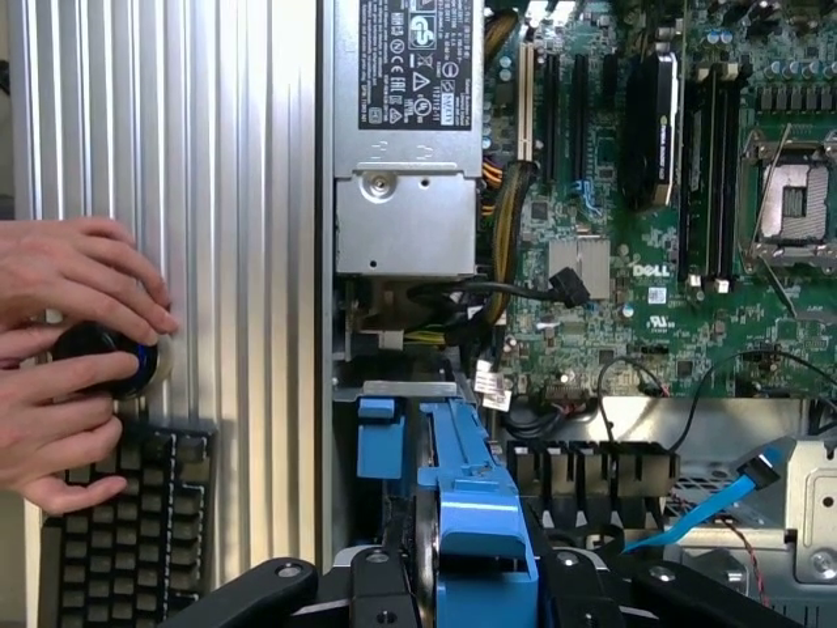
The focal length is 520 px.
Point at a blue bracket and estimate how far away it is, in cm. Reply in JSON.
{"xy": [382, 425], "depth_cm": 24.8}
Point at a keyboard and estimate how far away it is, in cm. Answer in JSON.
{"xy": [123, 561], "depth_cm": 38.2}
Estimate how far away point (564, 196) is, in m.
0.375
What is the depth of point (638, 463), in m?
0.309
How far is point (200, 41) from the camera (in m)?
0.395
